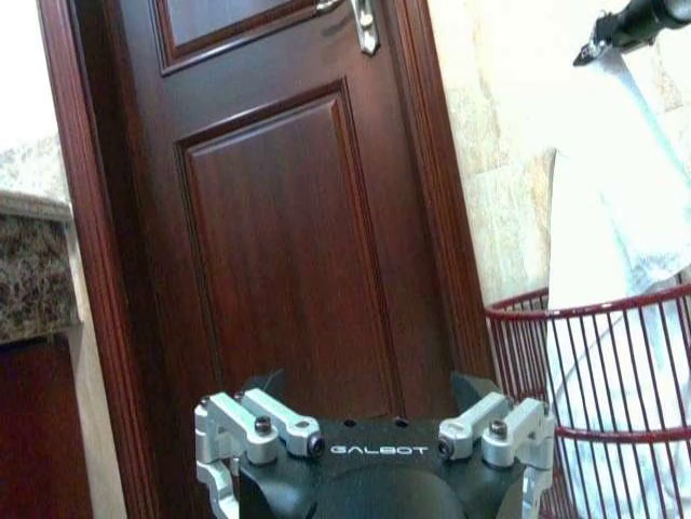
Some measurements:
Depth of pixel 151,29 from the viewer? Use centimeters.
I'd estimate 87.7 cm.
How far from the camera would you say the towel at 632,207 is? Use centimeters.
The depth is 53.7 cm.
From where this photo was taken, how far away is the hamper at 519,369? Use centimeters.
About 68.9 cm from the camera.
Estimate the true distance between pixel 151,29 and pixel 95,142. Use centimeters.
They're about 26.7 cm apart.
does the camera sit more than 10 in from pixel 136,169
yes
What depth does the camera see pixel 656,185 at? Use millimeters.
524 mm or so.
